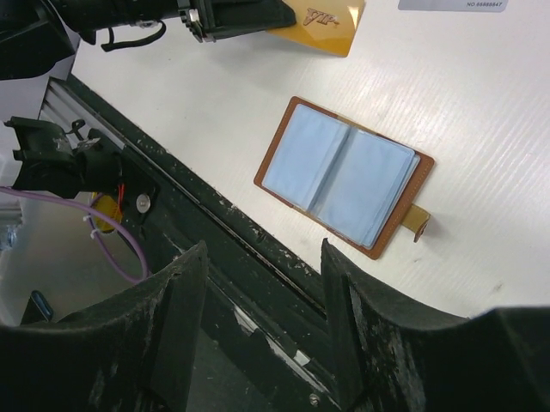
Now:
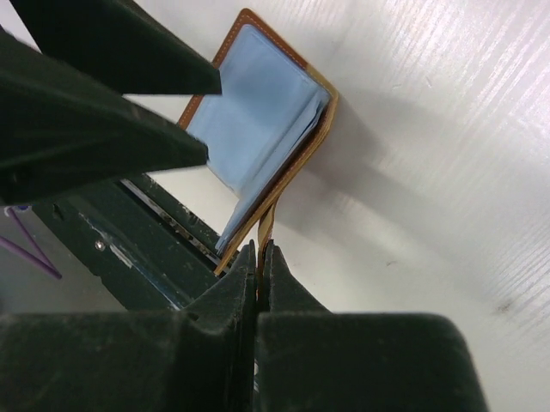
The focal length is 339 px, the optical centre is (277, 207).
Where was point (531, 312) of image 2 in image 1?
[514, 290]
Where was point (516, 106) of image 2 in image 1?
[493, 155]
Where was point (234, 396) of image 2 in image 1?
on the gripper
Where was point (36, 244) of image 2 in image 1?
[113, 261]
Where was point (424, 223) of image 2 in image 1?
[439, 231]
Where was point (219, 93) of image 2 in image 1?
moved
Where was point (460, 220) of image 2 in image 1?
[463, 227]
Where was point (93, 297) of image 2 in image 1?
hidden
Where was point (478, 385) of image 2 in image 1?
on the gripper
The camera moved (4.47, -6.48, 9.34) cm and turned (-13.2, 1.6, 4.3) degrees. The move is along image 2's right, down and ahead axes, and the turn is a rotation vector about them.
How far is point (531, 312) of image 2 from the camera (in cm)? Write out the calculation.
Same point in image 1: (514, 290)
Lens distortion: small
Corrected for the turn = (514, 290) rotated by (13.2, -1.6, -4.3) degrees = (497, 193)
Disparity in y = 193 − 312 = -119 px
Pixels from centre = 193 − 207 = -14 px
Depth = (focal length × move down − pixels from centre × move ahead) ÷ disparity = (339 × (-6.48) − (-14) × 9.34) ÷ (-119) = (-2196.72 − (-130.76)) ÷ (-119) = -2065.96 ÷ (-119) = 17.4 cm
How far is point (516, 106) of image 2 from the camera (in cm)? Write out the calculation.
Same point in image 1: (493, 155)
Lens distortion: small
Corrected for the turn = (493, 155) rotated by (13.2, -1.6, -4.3) degrees = (487, 55)
Disparity in y = 55 − 106 = -51 px
Pixels from centre = 55 − 207 = -152 px
Depth = (focal length × move down − pixels from centre × move ahead) ÷ disparity = (339 × (-6.48) − (-152) × 9.34) ÷ (-51) = (-2196.72 − (-1419.68)) ÷ (-51) = -777.04 ÷ (-51) = 15.2 cm
